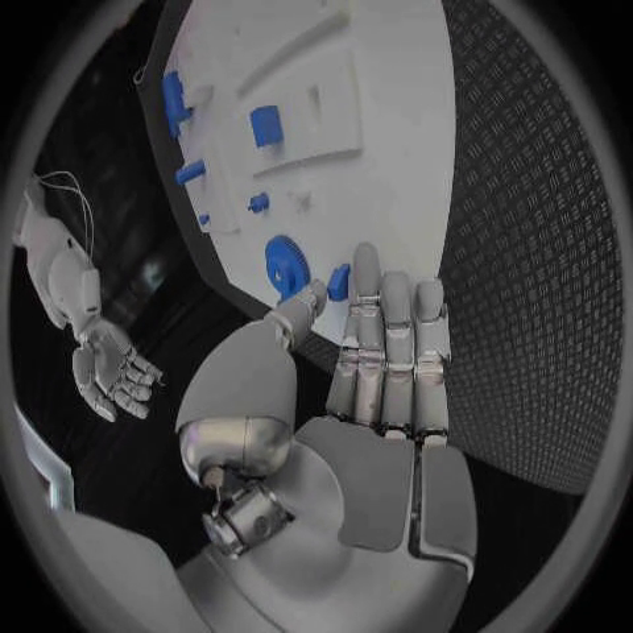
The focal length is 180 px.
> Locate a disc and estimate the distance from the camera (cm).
[285, 261], 16.3 cm
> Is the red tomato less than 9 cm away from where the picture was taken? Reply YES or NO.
No red tomato in this image.
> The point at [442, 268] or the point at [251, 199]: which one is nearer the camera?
point at [442, 268]
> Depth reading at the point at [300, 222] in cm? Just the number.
14.7
